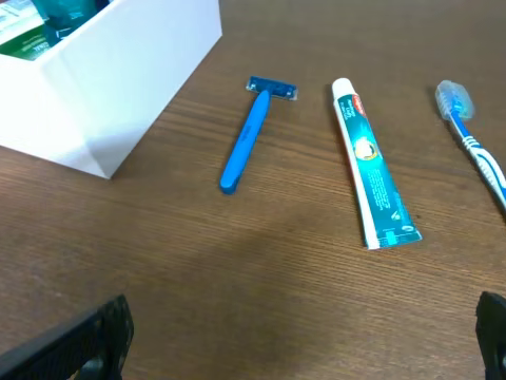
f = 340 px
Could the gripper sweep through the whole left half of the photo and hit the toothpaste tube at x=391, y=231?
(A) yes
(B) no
(B)
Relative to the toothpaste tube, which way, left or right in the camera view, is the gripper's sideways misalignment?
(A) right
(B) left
(B)
